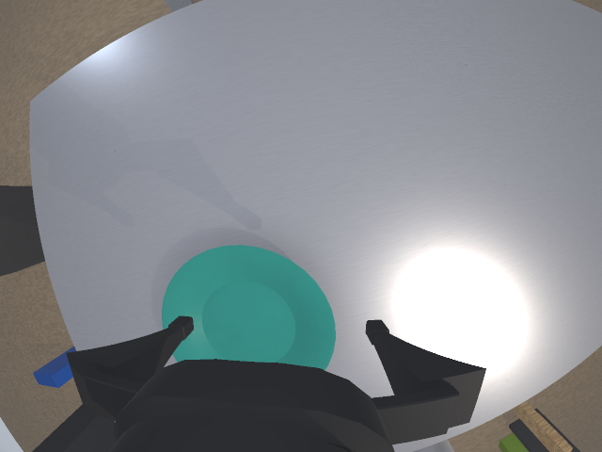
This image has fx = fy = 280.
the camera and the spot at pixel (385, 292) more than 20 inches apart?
no
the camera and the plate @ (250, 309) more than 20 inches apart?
no
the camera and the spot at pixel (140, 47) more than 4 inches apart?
yes
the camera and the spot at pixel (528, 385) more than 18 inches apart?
no
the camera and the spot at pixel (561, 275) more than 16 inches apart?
no
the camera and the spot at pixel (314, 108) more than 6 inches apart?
yes
